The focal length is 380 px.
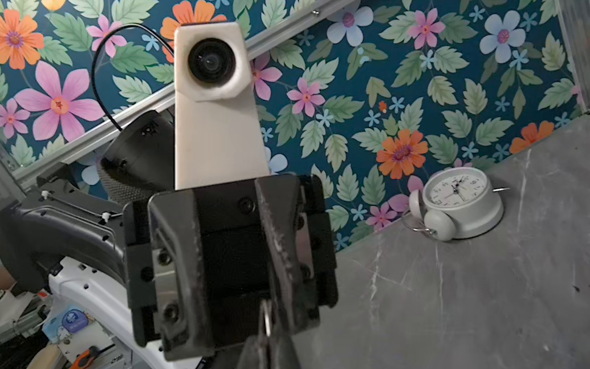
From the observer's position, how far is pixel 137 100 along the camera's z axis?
645mm

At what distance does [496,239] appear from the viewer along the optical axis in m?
0.605

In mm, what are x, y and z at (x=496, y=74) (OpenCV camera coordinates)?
(385, -203, 753)

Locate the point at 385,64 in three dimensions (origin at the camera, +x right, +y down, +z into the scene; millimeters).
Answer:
(167, -213, 710)

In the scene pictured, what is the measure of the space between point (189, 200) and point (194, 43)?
0.227 ft

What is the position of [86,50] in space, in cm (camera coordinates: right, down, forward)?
(-35.2, -21.3, 60.3)

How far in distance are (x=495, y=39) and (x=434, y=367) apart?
0.555m

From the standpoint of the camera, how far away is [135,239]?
18.1cm

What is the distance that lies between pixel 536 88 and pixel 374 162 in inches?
13.50

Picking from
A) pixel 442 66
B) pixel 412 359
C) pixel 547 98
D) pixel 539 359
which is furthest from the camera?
pixel 547 98

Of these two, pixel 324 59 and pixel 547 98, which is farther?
pixel 547 98

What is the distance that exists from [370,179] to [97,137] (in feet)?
1.694

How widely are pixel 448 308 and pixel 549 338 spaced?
114 millimetres

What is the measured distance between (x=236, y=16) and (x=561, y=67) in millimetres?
636

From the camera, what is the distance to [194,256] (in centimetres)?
14.2

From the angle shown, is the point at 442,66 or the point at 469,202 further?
the point at 442,66

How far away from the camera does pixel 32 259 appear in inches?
16.01

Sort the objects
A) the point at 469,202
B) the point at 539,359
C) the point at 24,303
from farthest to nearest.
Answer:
the point at 24,303, the point at 469,202, the point at 539,359

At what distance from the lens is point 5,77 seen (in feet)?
1.945

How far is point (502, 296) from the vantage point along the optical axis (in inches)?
20.90

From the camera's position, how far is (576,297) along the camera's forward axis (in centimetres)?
48.5

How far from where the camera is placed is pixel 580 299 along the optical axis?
0.484 meters

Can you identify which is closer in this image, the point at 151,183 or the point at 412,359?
the point at 151,183
